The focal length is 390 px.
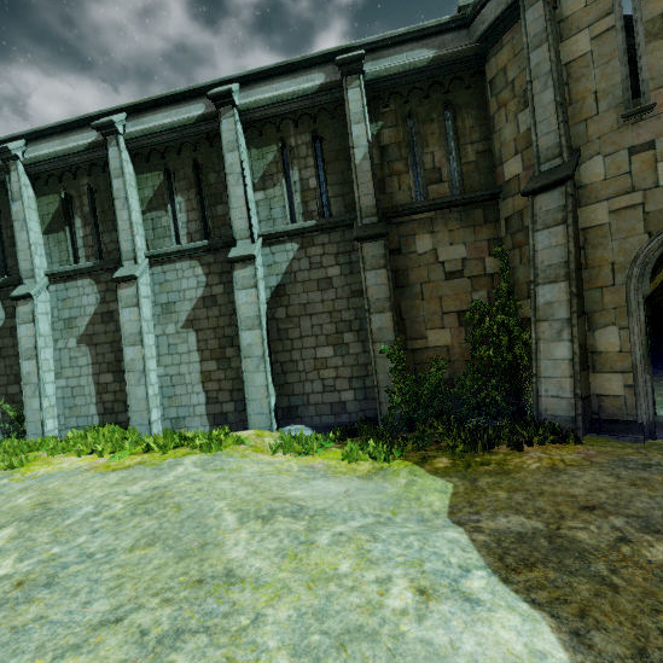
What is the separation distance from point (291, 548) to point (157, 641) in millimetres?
1450

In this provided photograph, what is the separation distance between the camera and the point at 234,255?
1084cm

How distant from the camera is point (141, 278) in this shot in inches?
464

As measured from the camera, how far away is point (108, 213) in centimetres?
1248

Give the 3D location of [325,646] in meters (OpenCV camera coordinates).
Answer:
(-0.04, 2.29, 2.73)

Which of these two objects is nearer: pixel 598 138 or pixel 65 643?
pixel 65 643

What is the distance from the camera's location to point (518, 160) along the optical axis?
9.43 metres

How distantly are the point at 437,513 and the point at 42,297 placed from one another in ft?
44.3

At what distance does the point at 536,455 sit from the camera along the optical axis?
686 centimetres

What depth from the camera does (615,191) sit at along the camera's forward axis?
25.4 ft

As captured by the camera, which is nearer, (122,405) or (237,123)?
(237,123)

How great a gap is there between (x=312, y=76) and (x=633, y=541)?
12249 mm

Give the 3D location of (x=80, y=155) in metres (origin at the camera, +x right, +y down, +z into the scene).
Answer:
(-7.82, -5.47, 12.40)

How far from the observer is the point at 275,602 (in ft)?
10.6

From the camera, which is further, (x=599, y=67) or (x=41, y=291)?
(x=41, y=291)

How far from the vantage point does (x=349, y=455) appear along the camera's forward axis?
25.6ft

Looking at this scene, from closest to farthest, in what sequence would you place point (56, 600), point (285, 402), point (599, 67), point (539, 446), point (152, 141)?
point (56, 600), point (539, 446), point (599, 67), point (285, 402), point (152, 141)

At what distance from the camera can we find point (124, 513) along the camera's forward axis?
18.3 ft

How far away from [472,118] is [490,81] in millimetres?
894

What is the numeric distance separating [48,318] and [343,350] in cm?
977

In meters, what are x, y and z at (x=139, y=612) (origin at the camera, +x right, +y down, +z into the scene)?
(-1.69, 2.48, 3.34)

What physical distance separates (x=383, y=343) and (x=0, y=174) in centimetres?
1367

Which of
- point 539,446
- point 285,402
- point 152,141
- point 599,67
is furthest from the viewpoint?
point 152,141
